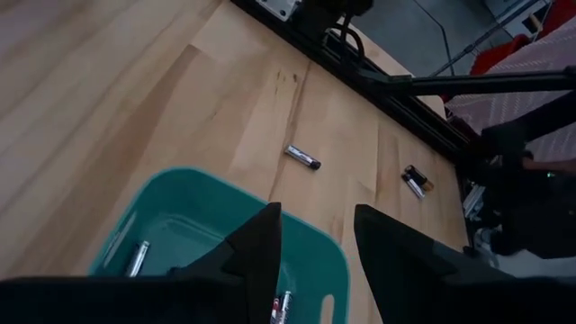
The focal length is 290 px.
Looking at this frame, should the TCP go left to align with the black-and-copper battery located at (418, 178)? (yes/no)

no

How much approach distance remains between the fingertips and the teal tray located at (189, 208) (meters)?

About 0.099 m along the axis.

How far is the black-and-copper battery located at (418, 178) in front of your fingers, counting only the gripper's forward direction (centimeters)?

About 29.4 cm, forward only.

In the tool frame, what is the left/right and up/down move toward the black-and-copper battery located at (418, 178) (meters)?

It's 0.176 m to the right and 0.107 m down in the gripper's frame.

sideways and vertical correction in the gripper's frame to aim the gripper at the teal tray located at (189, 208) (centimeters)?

Aligning the claw with the teal tray located at (189, 208) in the gripper frame takes 8.7 cm to the left and 5.1 cm down.

